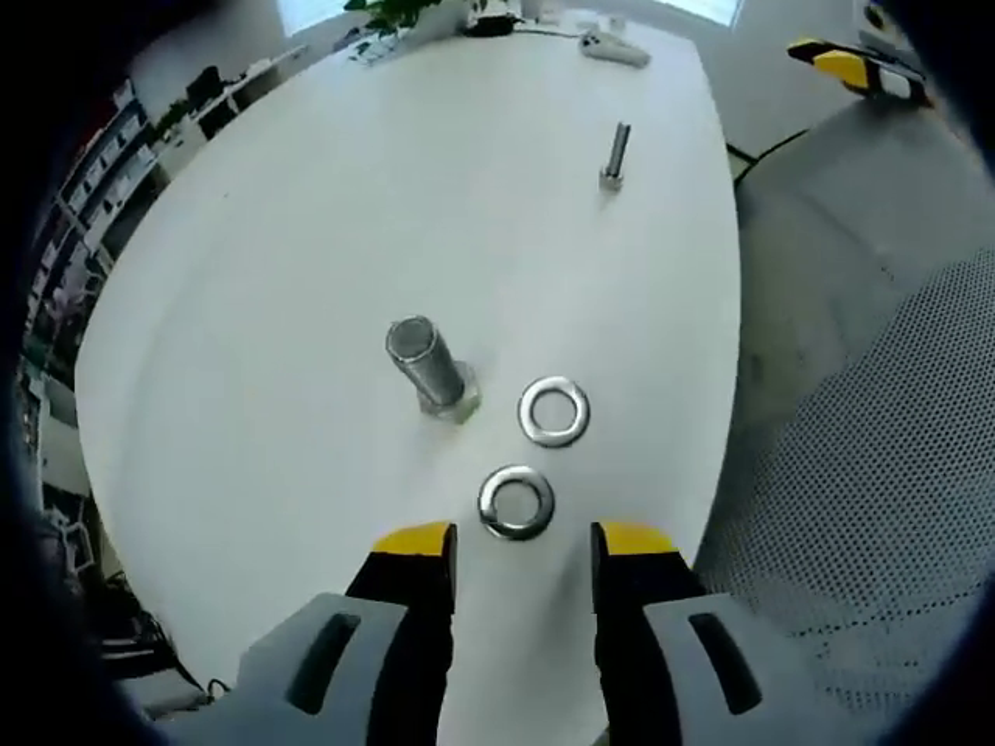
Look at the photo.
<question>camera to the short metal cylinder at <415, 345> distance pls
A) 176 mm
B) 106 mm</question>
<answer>B</answer>
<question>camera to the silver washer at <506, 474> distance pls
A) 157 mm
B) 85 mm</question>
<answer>A</answer>
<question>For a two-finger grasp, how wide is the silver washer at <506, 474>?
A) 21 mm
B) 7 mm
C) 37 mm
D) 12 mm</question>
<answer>C</answer>
